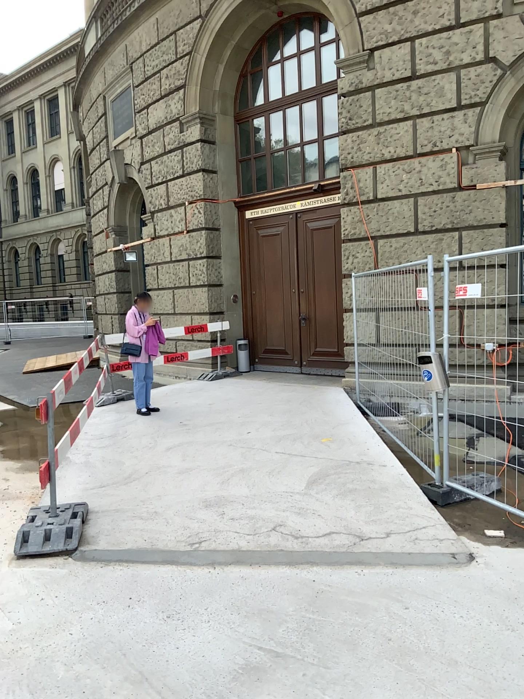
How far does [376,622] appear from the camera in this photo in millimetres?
2867

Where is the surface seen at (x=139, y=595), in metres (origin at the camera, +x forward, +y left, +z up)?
(3.20, 0.68, -1.36)

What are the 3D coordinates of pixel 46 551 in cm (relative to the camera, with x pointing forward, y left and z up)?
(372, 139, -131)

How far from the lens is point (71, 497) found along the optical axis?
15.4ft

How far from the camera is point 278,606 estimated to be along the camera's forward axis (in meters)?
3.04

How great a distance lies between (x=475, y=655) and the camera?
258 cm

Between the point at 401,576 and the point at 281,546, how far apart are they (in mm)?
796

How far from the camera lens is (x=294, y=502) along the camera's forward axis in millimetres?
4520

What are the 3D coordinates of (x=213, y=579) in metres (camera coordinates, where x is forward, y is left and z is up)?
(3.39, 0.29, -1.35)

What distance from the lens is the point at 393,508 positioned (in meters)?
4.36

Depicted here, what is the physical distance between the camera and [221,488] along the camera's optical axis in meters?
4.84

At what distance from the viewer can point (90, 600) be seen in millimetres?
3152

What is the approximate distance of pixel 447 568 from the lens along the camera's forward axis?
3455mm

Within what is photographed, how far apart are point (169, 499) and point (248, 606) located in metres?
1.71

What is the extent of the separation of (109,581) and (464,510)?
8.69 feet
